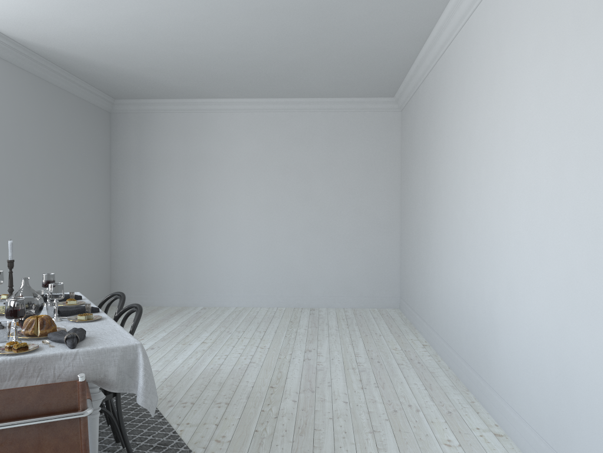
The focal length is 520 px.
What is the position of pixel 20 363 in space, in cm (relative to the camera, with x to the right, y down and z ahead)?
(-117, 57, 219)

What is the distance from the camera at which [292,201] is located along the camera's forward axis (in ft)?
27.7

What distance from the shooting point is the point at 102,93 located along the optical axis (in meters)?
7.94

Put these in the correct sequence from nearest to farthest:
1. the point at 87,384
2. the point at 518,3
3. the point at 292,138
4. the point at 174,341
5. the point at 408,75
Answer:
the point at 87,384
the point at 518,3
the point at 174,341
the point at 408,75
the point at 292,138

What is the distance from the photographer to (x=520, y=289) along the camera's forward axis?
10.9 feet

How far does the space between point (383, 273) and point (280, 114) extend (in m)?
3.05

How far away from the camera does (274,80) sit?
724 cm

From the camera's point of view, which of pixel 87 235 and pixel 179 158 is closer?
pixel 87 235

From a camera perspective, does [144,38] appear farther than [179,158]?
No

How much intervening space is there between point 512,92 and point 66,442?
323 cm

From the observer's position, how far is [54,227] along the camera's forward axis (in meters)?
6.79

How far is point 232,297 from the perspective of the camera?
8.50 metres

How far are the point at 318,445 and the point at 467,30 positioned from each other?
3.58 meters

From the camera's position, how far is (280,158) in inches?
333

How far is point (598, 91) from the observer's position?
2.38 meters

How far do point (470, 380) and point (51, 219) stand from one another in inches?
211

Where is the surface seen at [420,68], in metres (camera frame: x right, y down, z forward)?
(1.44, -1.91, 6.32)

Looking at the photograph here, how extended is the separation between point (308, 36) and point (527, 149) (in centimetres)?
304

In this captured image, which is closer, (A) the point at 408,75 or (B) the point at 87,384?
(B) the point at 87,384

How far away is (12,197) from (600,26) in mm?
5808

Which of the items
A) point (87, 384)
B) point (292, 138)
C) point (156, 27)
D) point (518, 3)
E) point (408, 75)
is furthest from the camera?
point (292, 138)

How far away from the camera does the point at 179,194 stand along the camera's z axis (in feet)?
28.0

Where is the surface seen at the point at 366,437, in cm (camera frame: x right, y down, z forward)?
(42, 138, 341)
